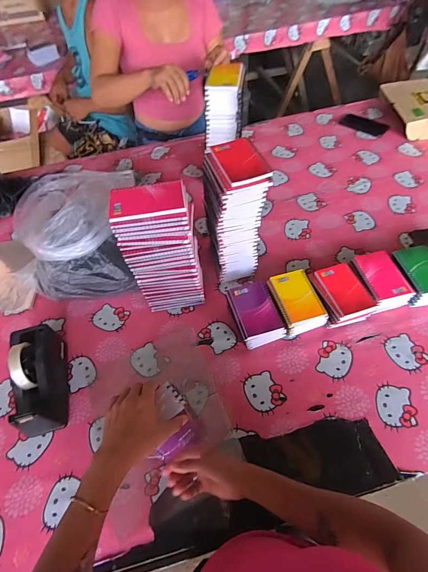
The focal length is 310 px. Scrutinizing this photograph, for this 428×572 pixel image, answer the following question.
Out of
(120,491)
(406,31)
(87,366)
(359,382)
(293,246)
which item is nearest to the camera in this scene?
(120,491)

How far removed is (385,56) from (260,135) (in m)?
1.501

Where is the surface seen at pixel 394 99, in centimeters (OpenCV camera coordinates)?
(66.1, -67.5, 117.8)

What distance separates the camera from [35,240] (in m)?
0.709

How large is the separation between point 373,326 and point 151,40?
110.7cm

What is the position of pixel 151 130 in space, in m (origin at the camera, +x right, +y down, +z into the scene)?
(-0.236, -0.588, 1.245)

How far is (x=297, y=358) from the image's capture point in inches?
26.11

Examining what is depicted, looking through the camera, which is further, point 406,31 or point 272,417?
point 406,31

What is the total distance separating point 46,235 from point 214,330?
412 millimetres

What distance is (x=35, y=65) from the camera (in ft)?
6.439

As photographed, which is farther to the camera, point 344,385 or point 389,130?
point 389,130

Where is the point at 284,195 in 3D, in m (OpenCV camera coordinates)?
(0.222, -0.278, 0.996)

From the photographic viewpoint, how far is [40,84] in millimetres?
1874

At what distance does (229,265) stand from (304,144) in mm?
682

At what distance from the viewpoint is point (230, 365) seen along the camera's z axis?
26.13 inches

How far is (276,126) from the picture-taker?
4.110 feet

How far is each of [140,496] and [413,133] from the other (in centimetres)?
134.8

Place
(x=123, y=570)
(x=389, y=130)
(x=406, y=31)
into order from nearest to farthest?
(x=123, y=570)
(x=389, y=130)
(x=406, y=31)

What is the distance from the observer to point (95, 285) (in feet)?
2.411

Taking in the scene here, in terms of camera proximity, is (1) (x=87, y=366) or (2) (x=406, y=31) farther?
(2) (x=406, y=31)

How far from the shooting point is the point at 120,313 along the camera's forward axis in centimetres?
77.1

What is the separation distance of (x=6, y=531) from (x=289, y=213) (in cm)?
97.2

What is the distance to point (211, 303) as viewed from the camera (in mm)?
765
